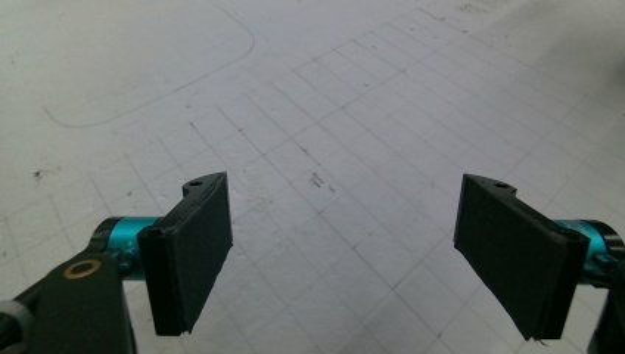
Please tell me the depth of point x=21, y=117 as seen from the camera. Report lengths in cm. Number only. 18.9
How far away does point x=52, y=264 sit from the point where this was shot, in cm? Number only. 14.0
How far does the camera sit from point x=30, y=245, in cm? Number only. 14.5
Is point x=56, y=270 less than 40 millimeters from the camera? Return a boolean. false
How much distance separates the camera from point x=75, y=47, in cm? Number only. 23.0
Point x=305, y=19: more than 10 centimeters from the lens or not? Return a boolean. true
